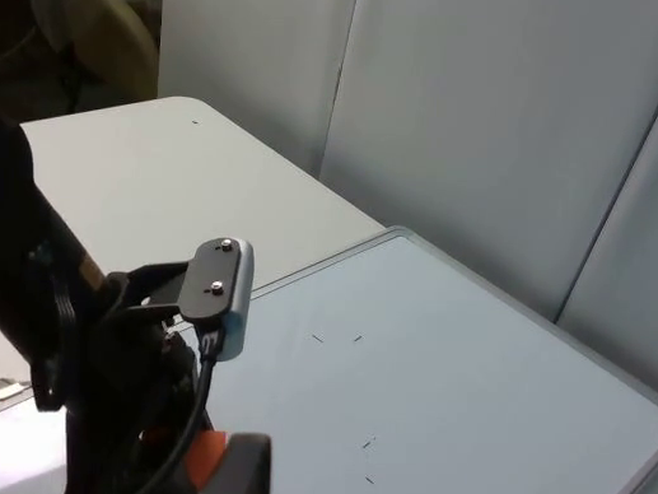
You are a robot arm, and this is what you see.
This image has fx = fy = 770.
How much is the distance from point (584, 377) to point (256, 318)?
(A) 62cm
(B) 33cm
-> B
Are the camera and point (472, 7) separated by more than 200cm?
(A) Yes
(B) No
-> B
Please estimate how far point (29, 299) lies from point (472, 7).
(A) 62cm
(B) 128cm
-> A
